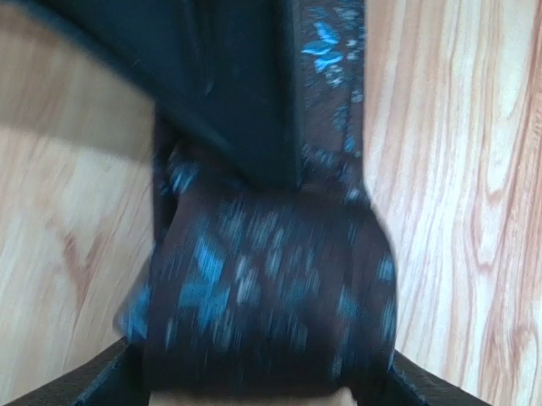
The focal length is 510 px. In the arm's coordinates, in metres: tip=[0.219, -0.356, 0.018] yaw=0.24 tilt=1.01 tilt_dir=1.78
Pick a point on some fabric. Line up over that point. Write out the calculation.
Fabric: pixel (260, 310)
Going straight down, the gripper lands at: (252, 342)
Gap right in the image ≈ -0.001 m
Gap up in the image ≈ 0.006 m
Image right, in the arm's axes = (cos(yaw), sin(yaw)) = (cos(0.24), sin(0.24)) = (0.971, 0.238)
Image up, in the arm's axes = (-sin(yaw), cos(yaw)) = (-0.238, 0.971)
Move = gap right × image right + gap up × image up = -0.001 × (0.971, 0.238) + 0.006 × (-0.238, 0.971) = (-0.002, 0.006) m
Target = tip + move = (0.219, -0.356) + (-0.002, 0.006) = (0.217, -0.350) m
Distance to move = √((-0.002)² + 0.006²) = 0.006 m
Lined up before moving (within 0.02 m)? 0.006 < 0.02, so yes
